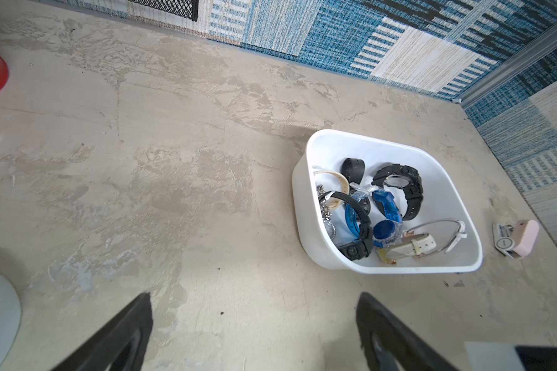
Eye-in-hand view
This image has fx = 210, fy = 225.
**In the camera image, does the chunky black watch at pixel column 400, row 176 fail to be on the gripper's left?**
yes

**From the camera's view, if the gripper moved a little leftward, would the space between it and the chunky black watch get smaller or larger?**
larger

